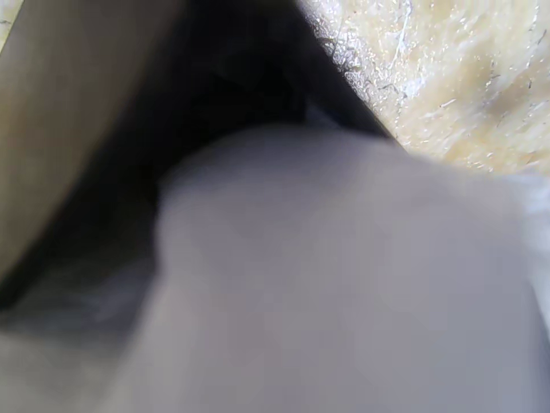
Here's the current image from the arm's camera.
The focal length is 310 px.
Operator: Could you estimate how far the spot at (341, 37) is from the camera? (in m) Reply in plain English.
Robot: In camera coordinates, the spot at (341, 37) has a depth of 0.193 meters.
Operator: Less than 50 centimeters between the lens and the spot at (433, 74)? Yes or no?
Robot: yes
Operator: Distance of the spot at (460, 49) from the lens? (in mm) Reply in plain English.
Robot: The depth of the spot at (460, 49) is 234 millimeters.
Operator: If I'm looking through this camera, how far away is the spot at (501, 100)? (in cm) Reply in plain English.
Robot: The spot at (501, 100) is at a depth of 30.2 centimeters.
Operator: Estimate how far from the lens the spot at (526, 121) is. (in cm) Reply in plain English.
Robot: The estimated depth of the spot at (526, 121) from the camera is 34.9 centimeters.
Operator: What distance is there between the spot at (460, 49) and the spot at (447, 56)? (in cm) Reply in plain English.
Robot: Measured point to point, the spot at (460, 49) and the spot at (447, 56) are 1.0 centimeters apart.
